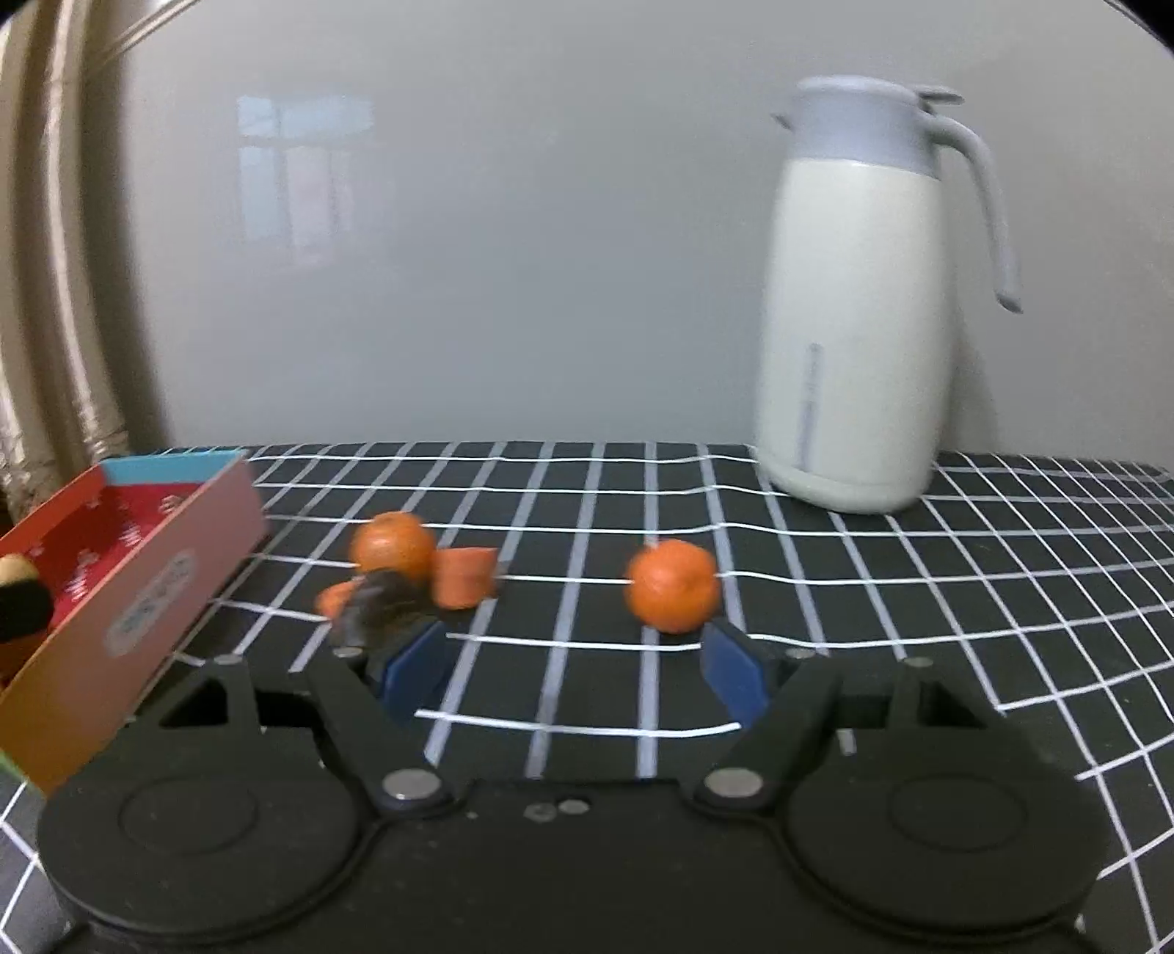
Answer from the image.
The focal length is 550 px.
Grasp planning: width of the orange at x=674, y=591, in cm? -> Approximately 3.9 centimeters.
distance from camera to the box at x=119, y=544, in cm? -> Around 30.1 centimeters.
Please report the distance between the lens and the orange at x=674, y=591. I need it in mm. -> Approximately 215 millimeters.
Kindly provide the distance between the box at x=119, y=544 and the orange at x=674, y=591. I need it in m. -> About 0.387 meters, straight-line.
